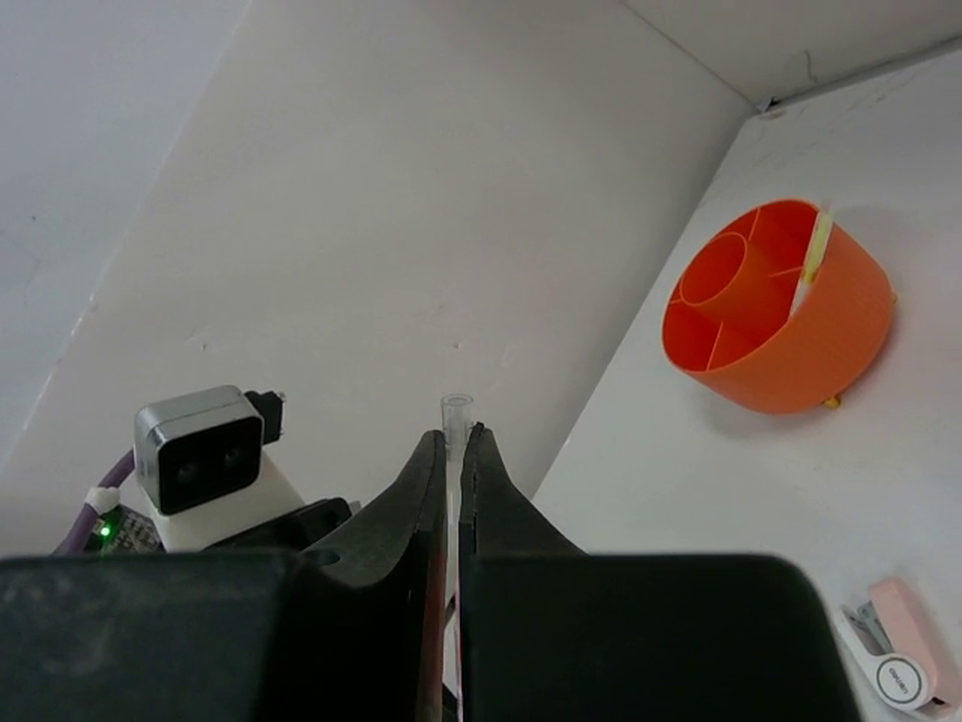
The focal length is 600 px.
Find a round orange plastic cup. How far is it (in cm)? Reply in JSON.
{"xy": [729, 331], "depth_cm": 43.3}
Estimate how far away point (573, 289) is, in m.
0.743
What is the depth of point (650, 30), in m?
0.718
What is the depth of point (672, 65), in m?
0.731
